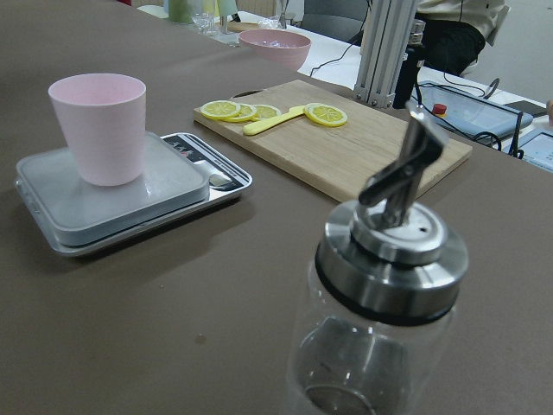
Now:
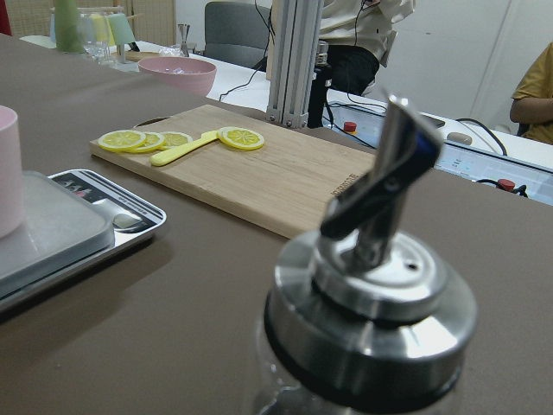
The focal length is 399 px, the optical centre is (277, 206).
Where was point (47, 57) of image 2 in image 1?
[161, 28]
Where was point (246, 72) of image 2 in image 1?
[341, 46]
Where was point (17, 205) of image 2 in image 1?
[139, 159]
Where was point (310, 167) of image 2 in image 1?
[388, 147]
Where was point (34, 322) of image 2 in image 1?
[145, 251]
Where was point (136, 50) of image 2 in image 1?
[238, 21]
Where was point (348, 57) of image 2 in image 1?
[450, 34]
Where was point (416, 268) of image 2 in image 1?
[425, 230]
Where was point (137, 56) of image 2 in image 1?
[238, 27]
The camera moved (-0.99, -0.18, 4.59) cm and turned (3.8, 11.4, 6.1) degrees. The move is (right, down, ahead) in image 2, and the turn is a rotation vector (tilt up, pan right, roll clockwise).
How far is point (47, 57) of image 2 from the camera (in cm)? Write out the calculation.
Same point in image 1: (161, 28)
Lens distortion: small
With the camera's turn undone = (161, 28) rotated by (-3.8, -11.4, -6.1) degrees = (54, 63)
Parallax in x = 54 − 47 = 7 px, too small to triangulate
Estimated depth ≈ 91.4 cm
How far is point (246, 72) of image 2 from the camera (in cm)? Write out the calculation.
Same point in image 1: (341, 46)
Lens distortion: small
With the camera's turn undone = (341, 46) rotated by (-3.8, -11.4, -6.1) degrees = (245, 76)
Parallax in y = 76 − 72 = 4 px, too small to triangulate
Estimated depth ≈ 143.8 cm
